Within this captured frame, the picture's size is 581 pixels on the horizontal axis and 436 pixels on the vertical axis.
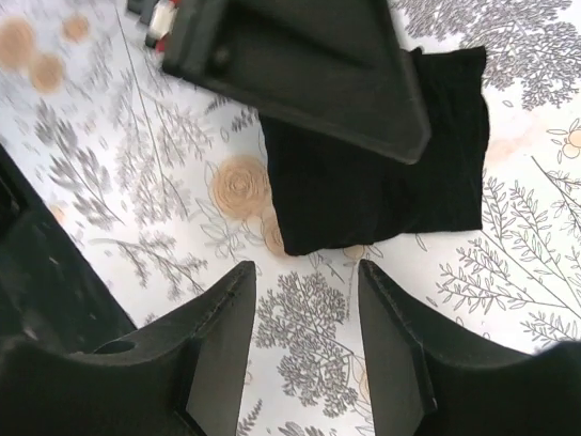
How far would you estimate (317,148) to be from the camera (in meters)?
0.22

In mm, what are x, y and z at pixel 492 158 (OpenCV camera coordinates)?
(112, -33, 226)

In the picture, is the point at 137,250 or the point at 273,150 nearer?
the point at 273,150

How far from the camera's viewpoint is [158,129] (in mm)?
283

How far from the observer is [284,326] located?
252 millimetres

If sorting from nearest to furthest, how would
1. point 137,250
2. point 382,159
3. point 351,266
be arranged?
point 382,159, point 351,266, point 137,250

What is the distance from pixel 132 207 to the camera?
28.4 cm

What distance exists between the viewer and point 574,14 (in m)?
0.22

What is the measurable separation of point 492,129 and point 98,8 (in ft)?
0.92

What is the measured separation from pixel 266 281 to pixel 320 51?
16.4cm

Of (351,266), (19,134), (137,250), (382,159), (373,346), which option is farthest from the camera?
(19,134)

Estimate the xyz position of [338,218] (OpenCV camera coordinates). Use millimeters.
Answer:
(25, 0, 218)

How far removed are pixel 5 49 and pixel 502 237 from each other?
37.0 cm

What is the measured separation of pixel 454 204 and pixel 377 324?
0.14 metres

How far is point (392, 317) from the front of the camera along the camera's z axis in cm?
9.1

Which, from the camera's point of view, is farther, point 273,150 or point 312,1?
point 273,150

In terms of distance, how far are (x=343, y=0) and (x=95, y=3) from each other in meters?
0.26

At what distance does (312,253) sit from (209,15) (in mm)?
170

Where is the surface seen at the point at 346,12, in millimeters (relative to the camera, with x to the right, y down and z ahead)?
(16, -57, 116)

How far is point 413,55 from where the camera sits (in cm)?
23.2

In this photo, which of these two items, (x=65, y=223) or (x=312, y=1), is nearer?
(x=312, y=1)

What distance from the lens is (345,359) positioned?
9.50 inches

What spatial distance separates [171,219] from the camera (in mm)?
276
